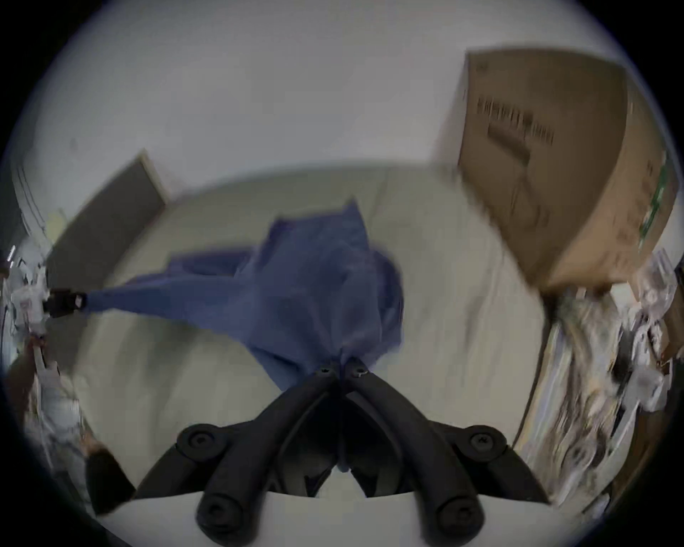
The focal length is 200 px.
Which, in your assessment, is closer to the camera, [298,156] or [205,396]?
[205,396]

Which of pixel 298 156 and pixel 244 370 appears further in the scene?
pixel 298 156

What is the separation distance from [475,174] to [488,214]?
22.1 cm

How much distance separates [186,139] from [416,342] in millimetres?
1179

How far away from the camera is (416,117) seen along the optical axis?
541 mm

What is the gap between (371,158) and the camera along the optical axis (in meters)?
0.640

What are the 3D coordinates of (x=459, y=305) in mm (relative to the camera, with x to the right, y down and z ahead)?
(183, 50, 280)

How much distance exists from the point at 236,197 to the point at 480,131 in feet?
2.683

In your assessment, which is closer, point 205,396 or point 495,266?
point 205,396

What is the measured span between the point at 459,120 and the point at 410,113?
0.605 feet

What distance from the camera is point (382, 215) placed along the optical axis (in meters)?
0.427

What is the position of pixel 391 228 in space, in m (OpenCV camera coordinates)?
(0.101, -0.092, 0.398)

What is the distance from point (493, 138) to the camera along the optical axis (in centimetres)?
37.3

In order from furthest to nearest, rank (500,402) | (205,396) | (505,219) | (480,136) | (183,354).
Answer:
(480,136) > (505,219) > (183,354) > (205,396) > (500,402)

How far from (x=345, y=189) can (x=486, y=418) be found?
0.568m

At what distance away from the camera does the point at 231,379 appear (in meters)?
0.243

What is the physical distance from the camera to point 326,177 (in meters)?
0.568

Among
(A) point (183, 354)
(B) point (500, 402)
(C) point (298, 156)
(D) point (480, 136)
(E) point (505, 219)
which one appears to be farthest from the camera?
(C) point (298, 156)

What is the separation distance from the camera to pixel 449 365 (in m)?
0.229

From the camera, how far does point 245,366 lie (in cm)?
25.5

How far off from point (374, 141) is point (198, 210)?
2.248ft

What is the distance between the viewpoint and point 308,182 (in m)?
0.561

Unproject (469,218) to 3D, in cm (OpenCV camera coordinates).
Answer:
(30.0, -13.1, 40.4)
